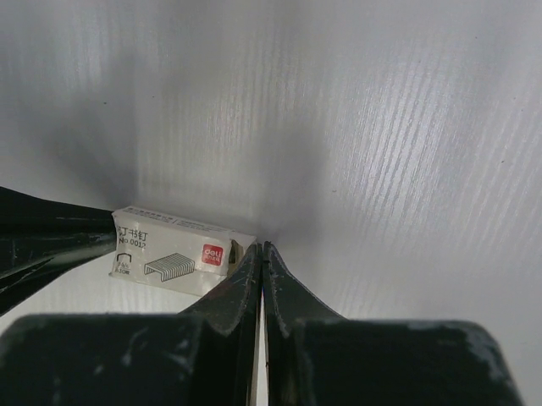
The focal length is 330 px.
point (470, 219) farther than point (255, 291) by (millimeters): 42
